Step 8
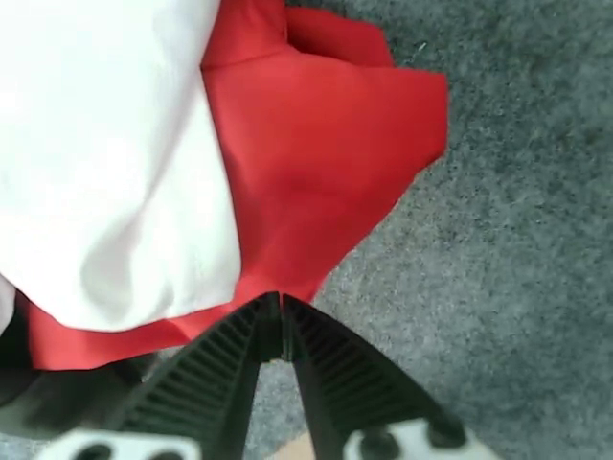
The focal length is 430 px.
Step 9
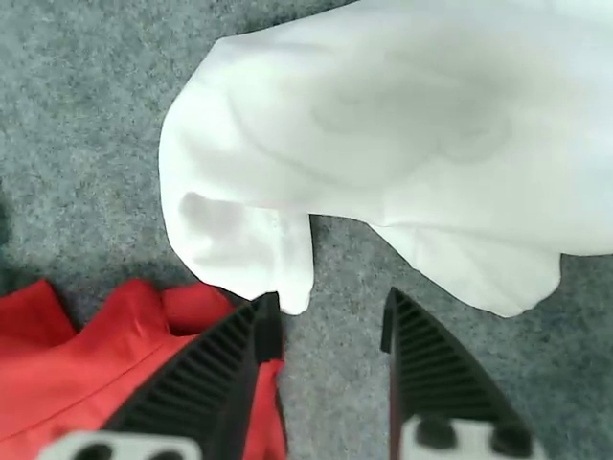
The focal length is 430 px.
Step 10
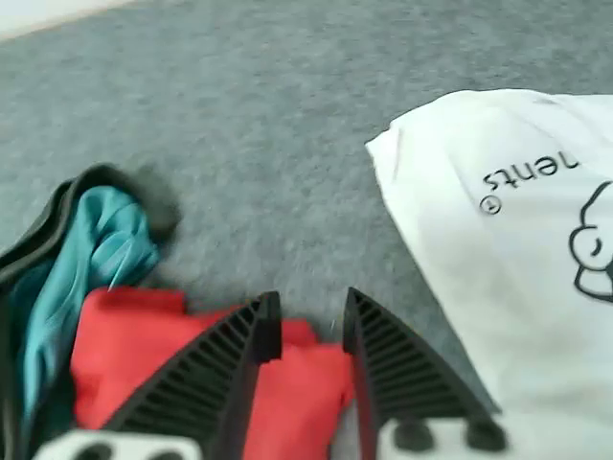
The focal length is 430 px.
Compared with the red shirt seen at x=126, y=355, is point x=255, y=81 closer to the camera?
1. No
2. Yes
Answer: 1
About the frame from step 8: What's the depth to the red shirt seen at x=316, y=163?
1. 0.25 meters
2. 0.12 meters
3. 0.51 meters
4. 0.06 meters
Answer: 2
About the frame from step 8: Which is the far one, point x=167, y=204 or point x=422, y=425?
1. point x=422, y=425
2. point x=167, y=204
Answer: 2
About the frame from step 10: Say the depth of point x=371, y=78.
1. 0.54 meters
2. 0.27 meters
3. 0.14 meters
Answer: 2
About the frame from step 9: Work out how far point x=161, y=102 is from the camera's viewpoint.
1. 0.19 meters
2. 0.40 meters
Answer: 1
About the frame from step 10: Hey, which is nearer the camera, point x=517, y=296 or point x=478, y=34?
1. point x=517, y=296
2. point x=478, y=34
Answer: 1
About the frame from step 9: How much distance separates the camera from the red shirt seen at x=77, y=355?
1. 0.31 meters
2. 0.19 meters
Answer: 2
